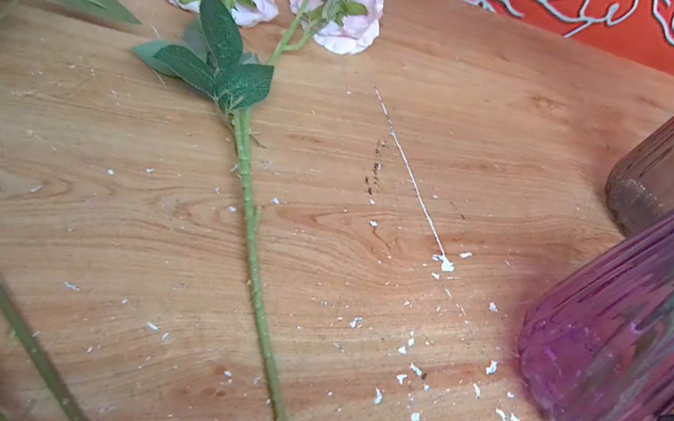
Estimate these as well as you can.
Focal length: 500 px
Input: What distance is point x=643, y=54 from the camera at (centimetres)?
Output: It's roughly 70.6 cm from the lens.
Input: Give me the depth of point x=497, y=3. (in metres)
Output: The camera is 0.636 m from point x=497, y=3.
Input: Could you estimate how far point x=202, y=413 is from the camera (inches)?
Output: The depth is 10.3 in.
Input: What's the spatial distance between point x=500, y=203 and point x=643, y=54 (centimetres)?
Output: Somewhere around 50.0 cm.
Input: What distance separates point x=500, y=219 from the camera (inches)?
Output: Roughly 15.8 in.
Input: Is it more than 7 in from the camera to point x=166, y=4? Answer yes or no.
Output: yes
